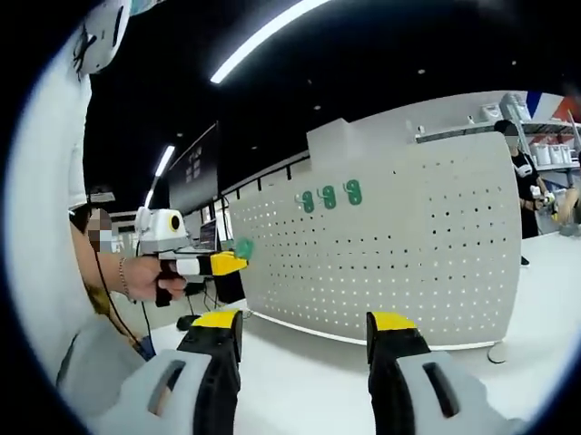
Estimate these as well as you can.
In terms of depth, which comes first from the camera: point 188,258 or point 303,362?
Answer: Of point 188,258 and point 303,362, the camera is closer to point 188,258.
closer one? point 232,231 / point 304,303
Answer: Between point 304,303 and point 232,231, the nearer to the camera turns out to be point 304,303.
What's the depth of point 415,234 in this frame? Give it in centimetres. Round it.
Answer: The scene depth at point 415,234 is 27cm.
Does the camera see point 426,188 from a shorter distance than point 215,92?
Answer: yes
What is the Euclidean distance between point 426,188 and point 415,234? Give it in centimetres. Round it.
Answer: Taking depth into account, point 426,188 and point 415,234 are 8cm apart.
